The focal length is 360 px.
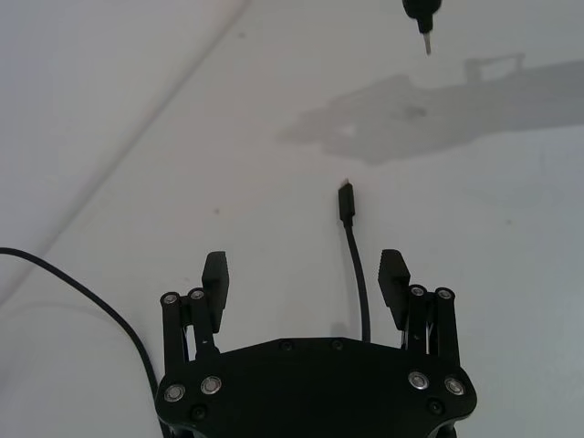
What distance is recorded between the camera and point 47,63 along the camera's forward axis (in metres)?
0.345

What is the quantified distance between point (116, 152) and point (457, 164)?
14.53 inches

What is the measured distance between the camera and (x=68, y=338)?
274mm

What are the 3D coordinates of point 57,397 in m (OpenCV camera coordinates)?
(-0.162, 0.123, 0.247)

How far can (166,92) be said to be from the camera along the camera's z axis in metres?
0.465

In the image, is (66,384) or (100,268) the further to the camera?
(100,268)

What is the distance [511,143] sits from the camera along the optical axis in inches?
10.43

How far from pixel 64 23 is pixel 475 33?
16.09 inches

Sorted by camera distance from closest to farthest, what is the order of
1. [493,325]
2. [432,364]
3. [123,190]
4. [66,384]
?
[432,364] → [493,325] → [66,384] → [123,190]

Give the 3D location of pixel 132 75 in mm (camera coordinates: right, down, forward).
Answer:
(-188, -172, 423)

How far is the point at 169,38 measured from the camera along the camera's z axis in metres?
0.456

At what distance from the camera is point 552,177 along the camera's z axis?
24.0 centimetres

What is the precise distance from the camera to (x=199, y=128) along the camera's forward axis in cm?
39.5

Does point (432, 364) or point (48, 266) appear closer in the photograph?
point (432, 364)

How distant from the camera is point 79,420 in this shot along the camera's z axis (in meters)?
0.230

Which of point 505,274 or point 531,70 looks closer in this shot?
point 505,274

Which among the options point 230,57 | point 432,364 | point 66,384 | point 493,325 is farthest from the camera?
point 230,57

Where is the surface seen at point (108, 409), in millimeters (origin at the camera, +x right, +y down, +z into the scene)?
(-117, 121, 228)

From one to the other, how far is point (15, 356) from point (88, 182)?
0.192 meters

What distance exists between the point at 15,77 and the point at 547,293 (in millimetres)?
448

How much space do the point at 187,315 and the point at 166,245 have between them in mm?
168

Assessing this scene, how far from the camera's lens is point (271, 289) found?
0.798 feet
